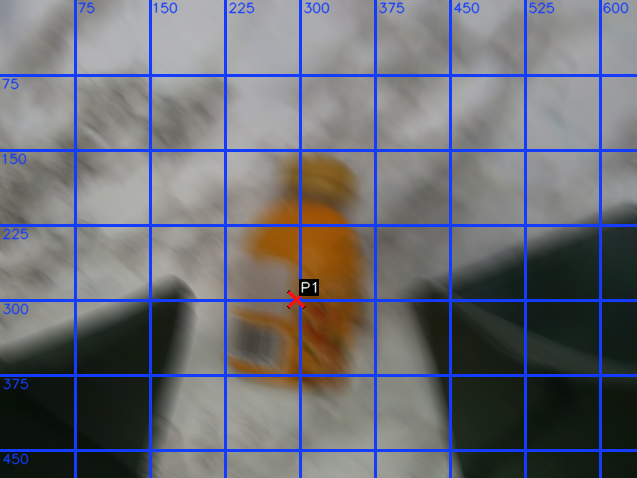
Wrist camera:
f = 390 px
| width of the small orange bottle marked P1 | 0.06 m |
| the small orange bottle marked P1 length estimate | 0.12 m |
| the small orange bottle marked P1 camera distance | 0.18 m |
